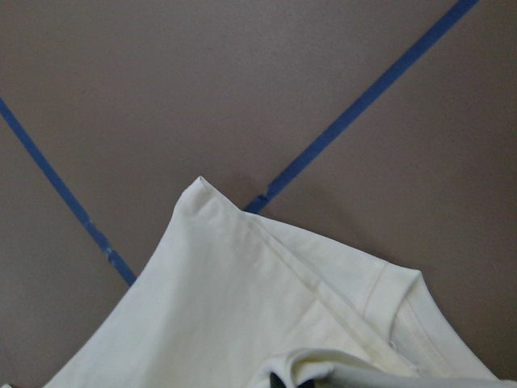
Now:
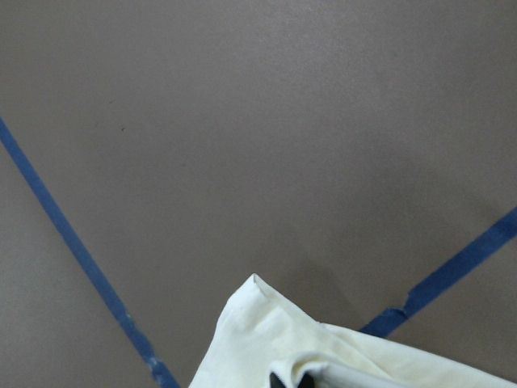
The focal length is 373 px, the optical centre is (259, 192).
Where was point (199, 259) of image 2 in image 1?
[138, 178]
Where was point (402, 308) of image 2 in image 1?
[265, 195]
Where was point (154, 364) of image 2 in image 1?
[109, 252]
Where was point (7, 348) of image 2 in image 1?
[3, 255]
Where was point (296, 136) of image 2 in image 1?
[200, 90]
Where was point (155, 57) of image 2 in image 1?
[106, 41]
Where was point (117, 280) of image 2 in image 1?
[82, 197]
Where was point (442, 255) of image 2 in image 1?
[288, 160]
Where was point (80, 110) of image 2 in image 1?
[53, 81]
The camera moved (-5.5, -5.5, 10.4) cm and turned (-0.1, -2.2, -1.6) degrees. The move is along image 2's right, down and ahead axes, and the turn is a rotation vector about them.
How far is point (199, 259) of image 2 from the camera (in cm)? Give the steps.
In image 1: (138, 178)
Lens distortion: small
Corrected for the turn = (138, 178) rotated by (0.1, 2.2, 1.6) degrees = (154, 174)
Parallax in y = 174 - 259 = -85 px
Pixels from centre = 174 - 192 = -18 px
Depth = (focal length * move down - pixels from centre * move ahead) / parallax = (373 * (-5.5) - (-18) * 10.4) / (-85) = (-2051.5 - (-187.2)) / (-85) = -1864.3 / (-85) = 21.9 cm
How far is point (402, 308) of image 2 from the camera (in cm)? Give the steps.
In image 1: (265, 195)
Lens distortion: small
Corrected for the turn = (265, 195) rotated by (0.1, 2.2, 1.6) degrees = (279, 195)
Parallax in x = 279 - 402 = -123 px
Pixels from centre = 279 - 259 = 20 px
Depth = (focal length * move right - pixels from centre * move ahead) / parallax = (373 * (-5.5) - 20 * 10.4) / (-123) = (-2051.5 - 208) / (-123) = -2259.5 / (-123) = 18.4 cm
